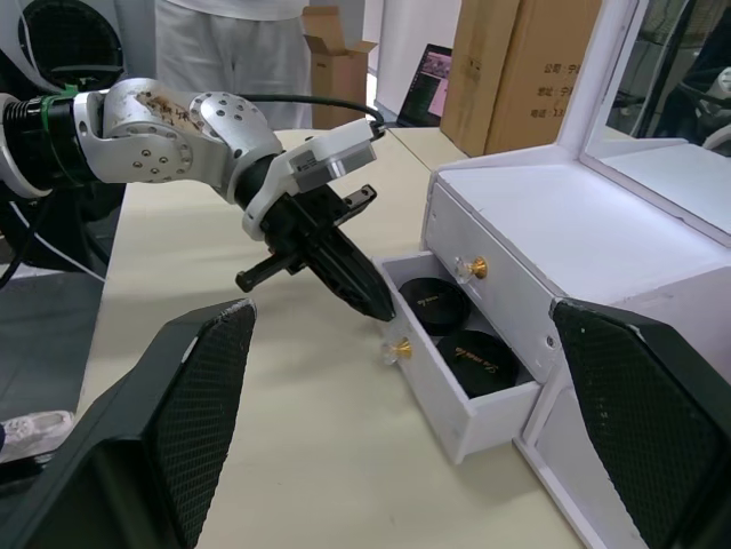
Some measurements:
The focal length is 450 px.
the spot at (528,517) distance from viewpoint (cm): 24.7
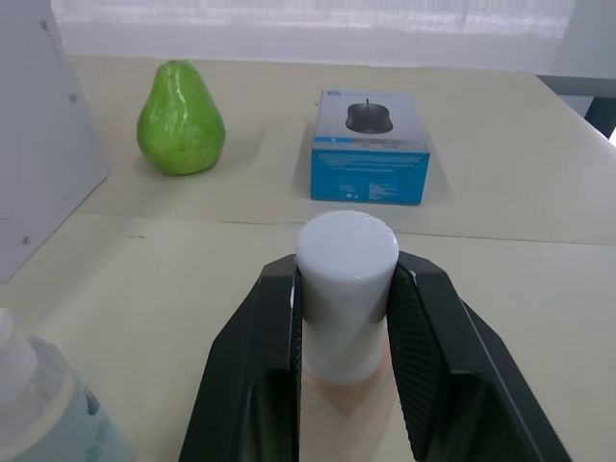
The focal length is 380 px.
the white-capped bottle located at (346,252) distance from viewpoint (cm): 8.3
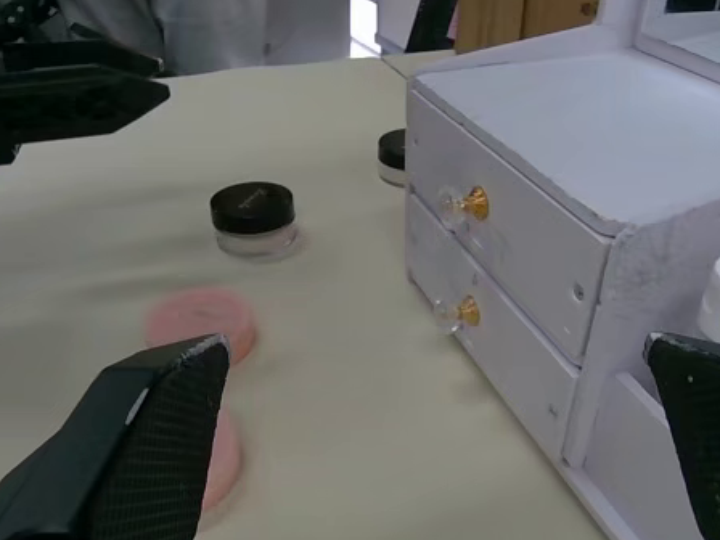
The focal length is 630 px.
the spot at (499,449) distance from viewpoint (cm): 26.8
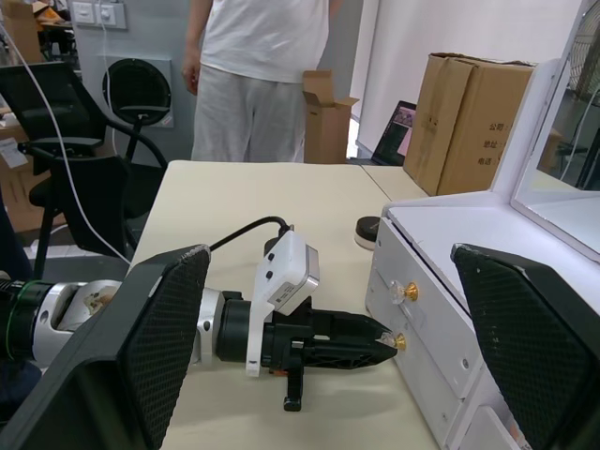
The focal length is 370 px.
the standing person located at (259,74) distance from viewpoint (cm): 109.6
